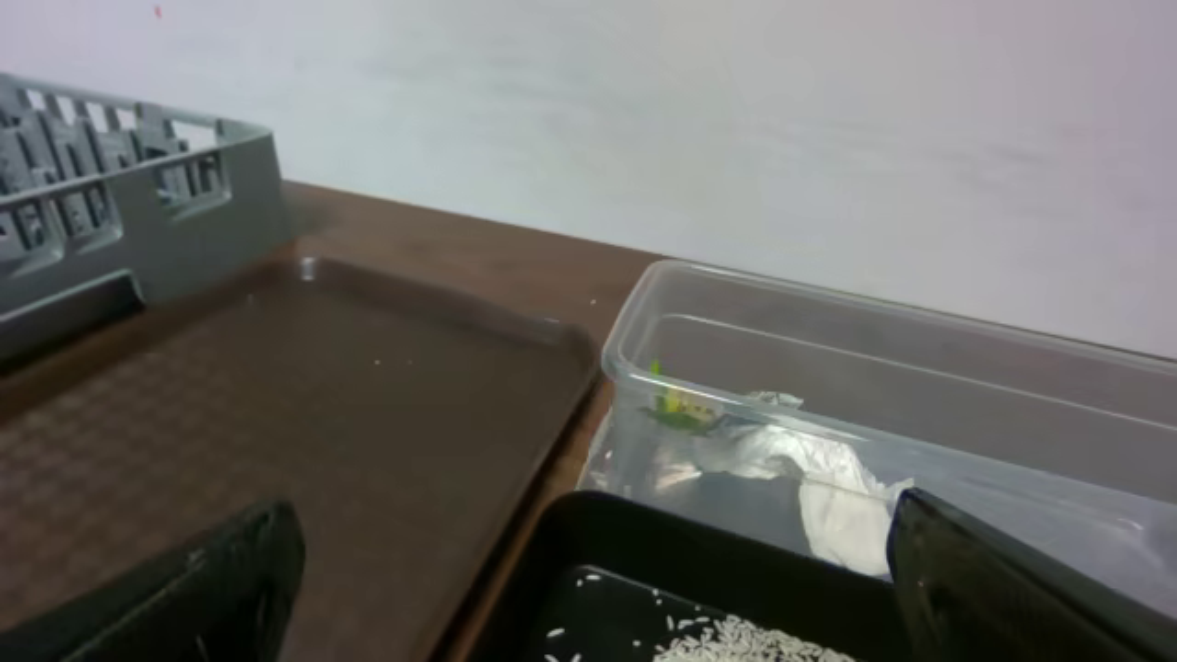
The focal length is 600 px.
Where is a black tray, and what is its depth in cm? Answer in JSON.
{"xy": [611, 550], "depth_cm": 27.9}
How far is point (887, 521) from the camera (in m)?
0.28
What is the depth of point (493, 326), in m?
0.46
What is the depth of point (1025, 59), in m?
0.46
